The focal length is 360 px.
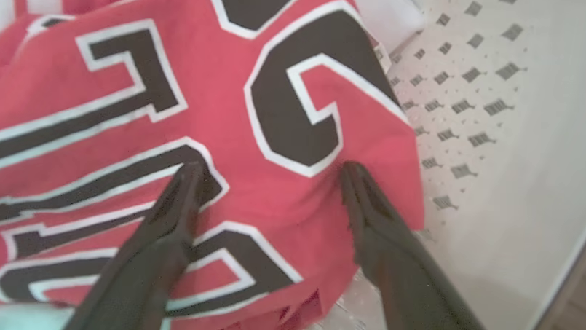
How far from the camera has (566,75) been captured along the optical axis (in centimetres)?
10.1

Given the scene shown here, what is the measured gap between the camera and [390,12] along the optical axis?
0.16 meters

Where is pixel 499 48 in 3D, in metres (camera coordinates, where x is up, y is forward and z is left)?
(0.040, 0.119, -0.071)

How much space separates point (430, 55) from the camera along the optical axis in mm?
149

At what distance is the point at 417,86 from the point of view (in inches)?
5.98

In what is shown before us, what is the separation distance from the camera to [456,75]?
0.14 m

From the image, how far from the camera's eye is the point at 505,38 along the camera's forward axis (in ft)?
0.39

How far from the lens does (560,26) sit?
102 millimetres

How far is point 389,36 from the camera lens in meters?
0.17

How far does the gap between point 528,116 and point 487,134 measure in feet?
0.04

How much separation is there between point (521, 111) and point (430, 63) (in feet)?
0.16

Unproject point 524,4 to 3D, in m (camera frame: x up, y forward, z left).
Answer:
(0.052, 0.110, -0.075)

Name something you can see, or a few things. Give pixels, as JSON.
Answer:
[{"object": "crumpled red jersey", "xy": [110, 119]}]
